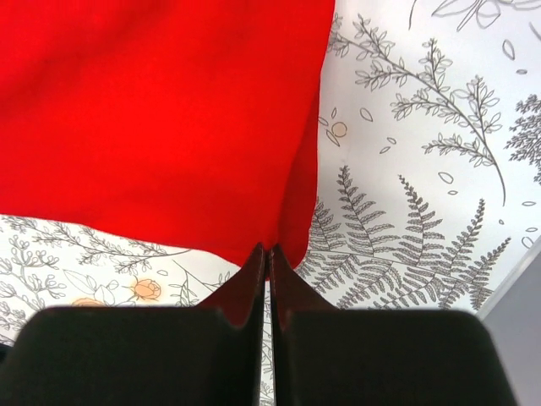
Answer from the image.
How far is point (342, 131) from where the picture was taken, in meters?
0.162 meters.
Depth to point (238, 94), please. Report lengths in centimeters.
It's roughly 16.0 centimeters from the lens.
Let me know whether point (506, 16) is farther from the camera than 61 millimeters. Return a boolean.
true
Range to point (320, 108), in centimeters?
The depth is 15.9 centimeters.
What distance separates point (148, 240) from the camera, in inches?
I'd estimate 8.0 inches.
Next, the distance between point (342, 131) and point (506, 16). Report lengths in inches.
Just about 3.1 inches.
